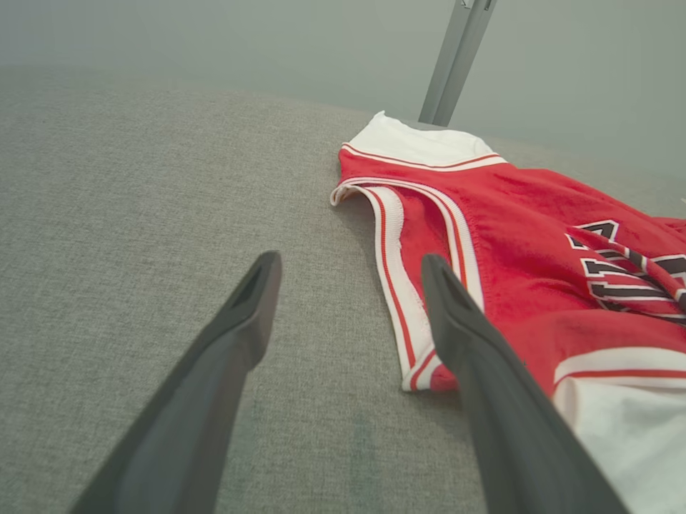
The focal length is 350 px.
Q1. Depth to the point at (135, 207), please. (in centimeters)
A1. 21.4 cm

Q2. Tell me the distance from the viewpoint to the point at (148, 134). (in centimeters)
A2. 27.6 cm

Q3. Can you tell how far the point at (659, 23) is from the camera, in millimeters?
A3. 598 mm

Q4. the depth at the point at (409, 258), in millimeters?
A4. 216 mm

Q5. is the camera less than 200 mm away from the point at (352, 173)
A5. no

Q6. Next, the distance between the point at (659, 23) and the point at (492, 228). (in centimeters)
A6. 74.1 cm

